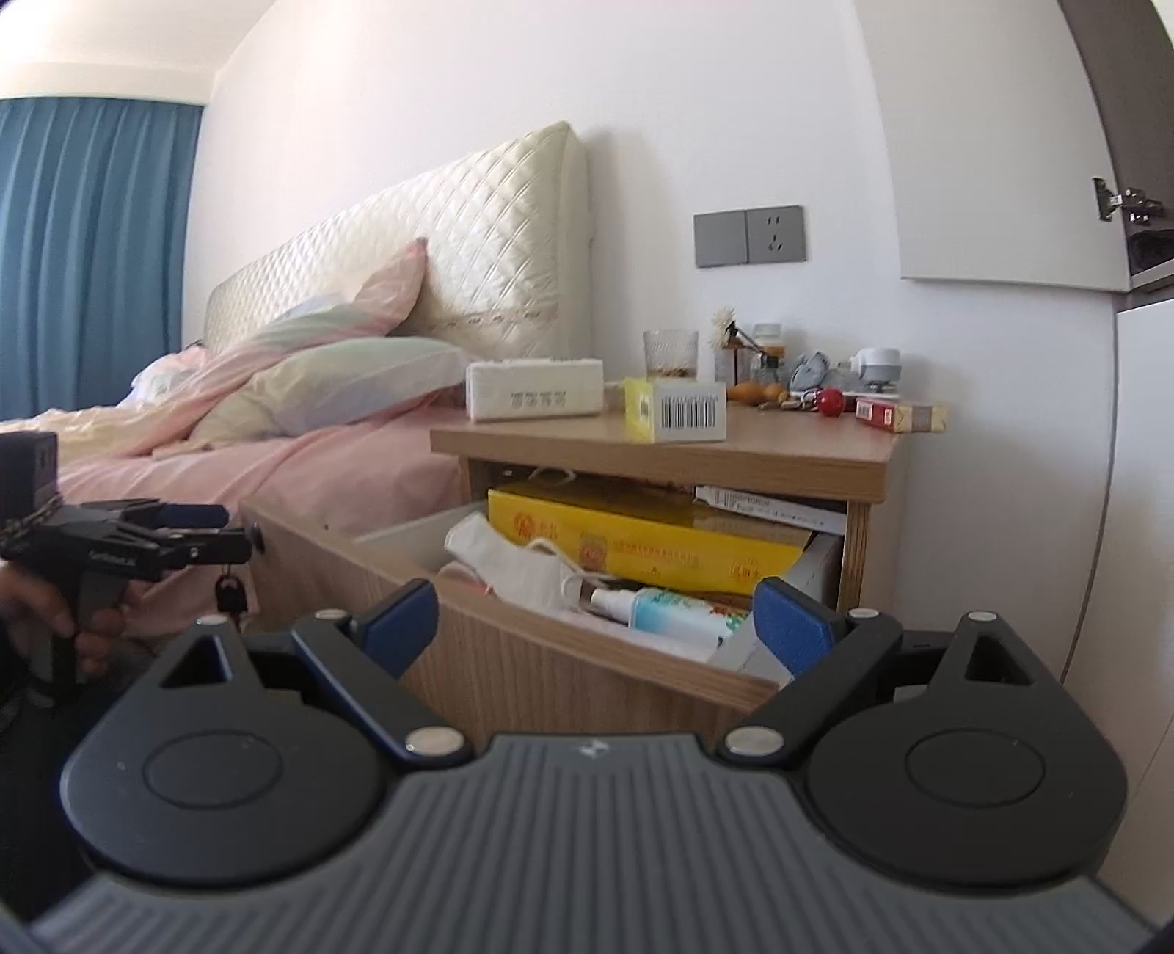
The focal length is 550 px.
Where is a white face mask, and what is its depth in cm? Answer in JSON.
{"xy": [536, 581], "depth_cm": 41.5}
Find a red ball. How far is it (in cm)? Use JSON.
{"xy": [829, 402], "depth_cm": 51.4}
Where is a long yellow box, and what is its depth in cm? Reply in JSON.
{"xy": [654, 538], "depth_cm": 40.3}
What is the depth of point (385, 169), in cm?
118.2
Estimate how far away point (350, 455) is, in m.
0.556
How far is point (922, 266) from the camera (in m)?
0.604
